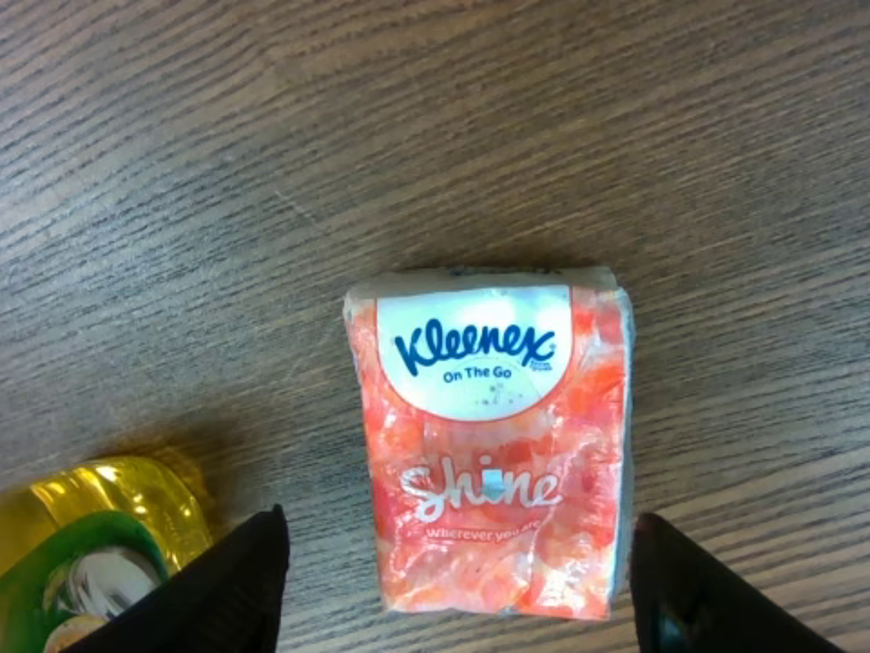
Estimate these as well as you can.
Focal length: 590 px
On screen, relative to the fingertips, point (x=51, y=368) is higher.
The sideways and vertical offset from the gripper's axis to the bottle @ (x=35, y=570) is 8.4 centimetres left and 2.2 centimetres down.
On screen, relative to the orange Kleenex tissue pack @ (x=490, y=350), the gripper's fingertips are lower.
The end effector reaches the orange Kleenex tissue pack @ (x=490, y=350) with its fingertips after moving 0.6 centimetres right, 2.1 centimetres up and 2.7 centimetres forward.
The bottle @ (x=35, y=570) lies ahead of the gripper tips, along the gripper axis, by 1.3 centimetres.
